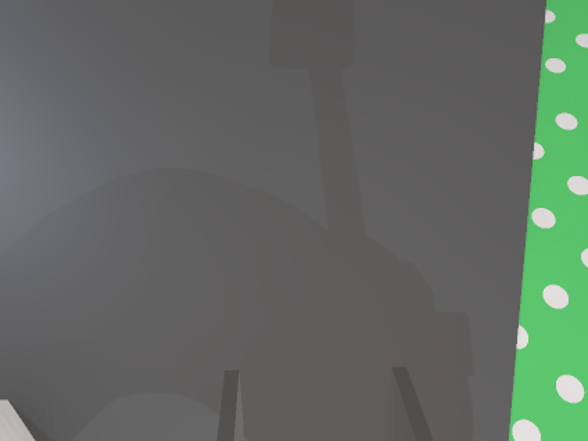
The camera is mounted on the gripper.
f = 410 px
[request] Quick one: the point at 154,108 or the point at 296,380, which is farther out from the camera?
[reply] point at 154,108
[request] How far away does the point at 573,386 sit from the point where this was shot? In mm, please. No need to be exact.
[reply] 157
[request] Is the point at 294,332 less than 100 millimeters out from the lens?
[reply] No
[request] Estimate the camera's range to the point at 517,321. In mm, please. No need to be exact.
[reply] 165
